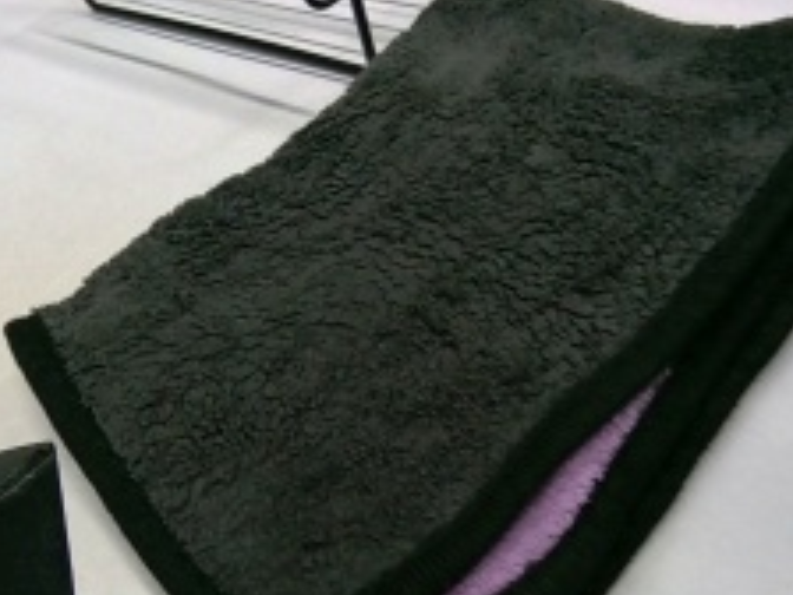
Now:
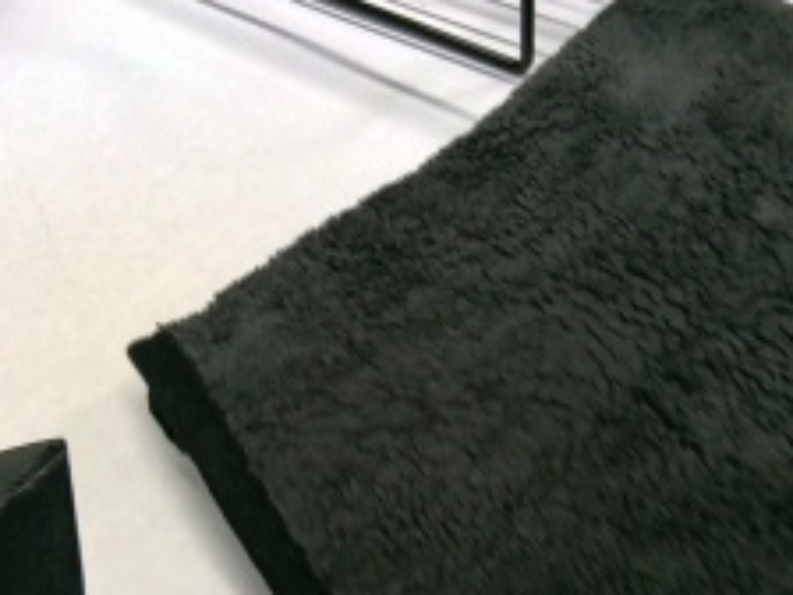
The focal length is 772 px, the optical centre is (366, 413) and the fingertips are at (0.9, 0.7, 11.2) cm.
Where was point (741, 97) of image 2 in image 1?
[527, 67]
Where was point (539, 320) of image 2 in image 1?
[338, 263]
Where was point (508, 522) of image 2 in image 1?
[297, 423]
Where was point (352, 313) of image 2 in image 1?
[182, 276]
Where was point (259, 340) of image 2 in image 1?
[106, 306]
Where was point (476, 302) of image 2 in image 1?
[288, 257]
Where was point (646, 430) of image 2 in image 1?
[413, 337]
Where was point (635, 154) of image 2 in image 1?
[433, 123]
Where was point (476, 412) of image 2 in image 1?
[272, 339]
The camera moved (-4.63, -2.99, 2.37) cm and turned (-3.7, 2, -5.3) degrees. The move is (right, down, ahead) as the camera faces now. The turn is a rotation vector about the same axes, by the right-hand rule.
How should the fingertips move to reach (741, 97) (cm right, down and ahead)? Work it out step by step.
In image 1: (527, 67)
Lens distortion: small
Corrected for the turn = (527, 67) rotated by (3.7, -2, 5.3) degrees = (538, 24)
Shift in x = 538 - 741 = -203 px
Pixels from centre = 538 - 366 = 172 px
Depth = (focal length · move right - pixels from centre · move ahead) / shift = (772 · (-4.63) - 172 · 2.37) / (-203) = (-3574.36 - 407.64) / (-203) = -3982 / (-203) = 19.6 cm
Right of the camera = (x - centre x) · depth / focal length = (741 - 366) · 19.6 / 772 = 9.5 cm
Down from the camera = (y - centre y) · depth / focal length = (97 - 413) · 19.6 / 772 = -8.0 cm
Offset = (right, down, depth) - fingertips = (9.5, -8.0, 19.6) - (0.9, 0.7, 11.2) = (8.6, -8.7, 8.4) cm
If I closed now, would that point be between the fingertips? no
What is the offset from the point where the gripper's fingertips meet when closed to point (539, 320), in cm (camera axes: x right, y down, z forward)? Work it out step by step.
In image 1: (338, 263)
Lens distortion: small
Corrected for the turn = (338, 263) rotated by (3.7, -2, 5.3) degrees = (327, 207)
Shift in x = 327 - 539 = -212 px
Pixels from centre = 327 - 366 = -39 px
Depth = (focal length · move right - pixels from centre · move ahead) / shift = (772 · (-4.63) - (-39) · 2.37) / (-212) = (-3574.36 - (-92.43)) / (-212) = -3481.93 / (-212) = 16.4 cm
Right of the camera = (x - centre x) · depth / focal length = (539 - 366) · 16.4 / 772 = 3.7 cm
Down from the camera = (y - centre y) · depth / focal length = (320 - 413) · 16.4 / 772 = -2.0 cm
Offset = (right, down, depth) - fingertips = (3.7, -2.0, 16.4) - (0.9, 0.7, 11.2) = (2.8, -2.7, 5.2) cm
If I closed now, would that point be between the fingertips? no
